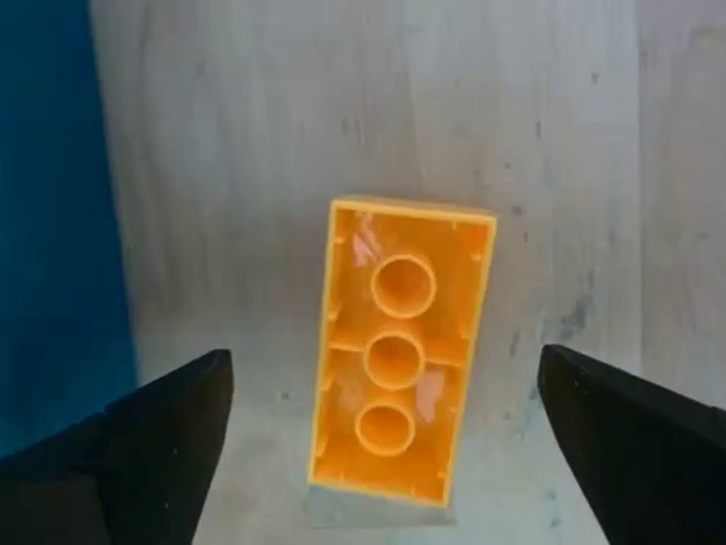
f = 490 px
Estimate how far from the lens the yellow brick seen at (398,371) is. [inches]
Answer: 4 in.
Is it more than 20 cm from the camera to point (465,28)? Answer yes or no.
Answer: No.
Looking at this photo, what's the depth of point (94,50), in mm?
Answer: 114 mm.
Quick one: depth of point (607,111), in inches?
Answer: 4 in.
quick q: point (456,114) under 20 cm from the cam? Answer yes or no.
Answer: Yes.
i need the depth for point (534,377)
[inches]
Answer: 5 in.
